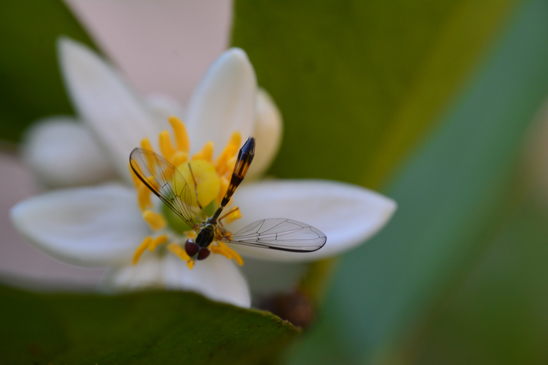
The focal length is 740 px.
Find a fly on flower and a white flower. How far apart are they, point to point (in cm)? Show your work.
Fly on flower: at (213, 224), depth ≈ 5.4 cm
White flower: at (118, 209), depth ≈ 5.4 cm
Offset across the image ≈ 0.7 cm
Depth offset = 5.4 - 5.4 = 0.0 cm
Straight-line distance = √(offset across the image² + depth offset²) = √(0.7² + 0.0²) = 0.7 cm
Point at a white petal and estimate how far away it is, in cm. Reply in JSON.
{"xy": [316, 211], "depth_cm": 5.3}
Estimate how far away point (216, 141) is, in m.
0.06
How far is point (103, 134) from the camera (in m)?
0.05
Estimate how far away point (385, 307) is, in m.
0.07
